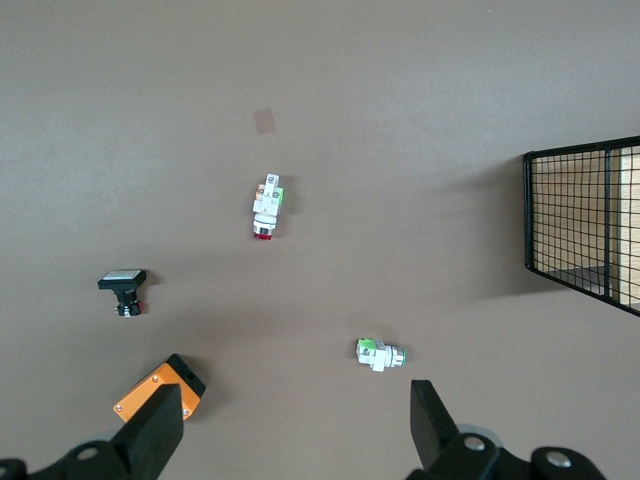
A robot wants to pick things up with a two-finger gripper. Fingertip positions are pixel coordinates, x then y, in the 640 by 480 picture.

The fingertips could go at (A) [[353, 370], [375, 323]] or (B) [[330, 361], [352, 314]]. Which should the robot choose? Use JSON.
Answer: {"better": "A", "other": "misses"}

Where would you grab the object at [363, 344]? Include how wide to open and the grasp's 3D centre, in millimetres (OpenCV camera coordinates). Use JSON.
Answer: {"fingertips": [[350, 357], [409, 351]], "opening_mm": 83, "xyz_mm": [80, 154, 543]}

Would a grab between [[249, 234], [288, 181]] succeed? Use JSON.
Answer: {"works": true}

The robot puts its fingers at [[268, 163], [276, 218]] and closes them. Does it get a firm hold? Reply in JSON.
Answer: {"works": false, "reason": "finger_hits_object"}

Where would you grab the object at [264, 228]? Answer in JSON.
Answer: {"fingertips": [[250, 203], [289, 210]]}

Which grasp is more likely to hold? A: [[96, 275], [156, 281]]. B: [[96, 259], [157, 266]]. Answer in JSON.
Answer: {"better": "A", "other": "slips"}

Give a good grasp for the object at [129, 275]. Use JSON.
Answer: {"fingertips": [[109, 298], [157, 284]]}

